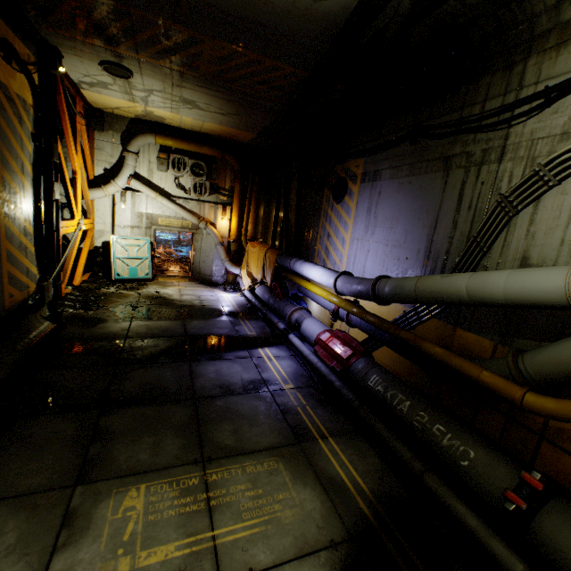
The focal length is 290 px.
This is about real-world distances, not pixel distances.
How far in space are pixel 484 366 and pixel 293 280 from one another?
622 centimetres

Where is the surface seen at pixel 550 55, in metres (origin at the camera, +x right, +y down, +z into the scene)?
(3.93, -3.40, 4.22)

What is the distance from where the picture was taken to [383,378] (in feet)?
18.3

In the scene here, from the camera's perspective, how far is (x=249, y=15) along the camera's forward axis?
538cm

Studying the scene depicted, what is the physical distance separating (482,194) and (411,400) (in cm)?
382

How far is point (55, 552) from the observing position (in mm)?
2781

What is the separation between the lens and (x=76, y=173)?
33.6ft

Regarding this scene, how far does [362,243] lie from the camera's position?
8.09 metres

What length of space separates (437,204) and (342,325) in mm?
4366

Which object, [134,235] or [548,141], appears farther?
[134,235]

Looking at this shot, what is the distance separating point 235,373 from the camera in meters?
6.49

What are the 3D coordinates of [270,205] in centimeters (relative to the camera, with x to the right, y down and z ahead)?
(-80, -435, 1556)

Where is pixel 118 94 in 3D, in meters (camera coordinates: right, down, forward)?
(-5.88, -6.73, 10.04)

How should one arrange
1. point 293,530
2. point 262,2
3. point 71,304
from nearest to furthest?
1. point 293,530
2. point 262,2
3. point 71,304

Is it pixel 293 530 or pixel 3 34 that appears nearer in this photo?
pixel 293 530

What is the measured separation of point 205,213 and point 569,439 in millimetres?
14242

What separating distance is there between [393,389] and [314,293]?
12.2ft

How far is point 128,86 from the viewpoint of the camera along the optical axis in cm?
933

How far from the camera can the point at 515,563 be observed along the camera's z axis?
9.71 ft

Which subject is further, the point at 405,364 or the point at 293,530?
the point at 405,364

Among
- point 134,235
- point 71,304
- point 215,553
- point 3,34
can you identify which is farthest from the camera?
point 134,235

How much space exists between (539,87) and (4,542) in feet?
28.7

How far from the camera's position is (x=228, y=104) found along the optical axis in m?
9.68
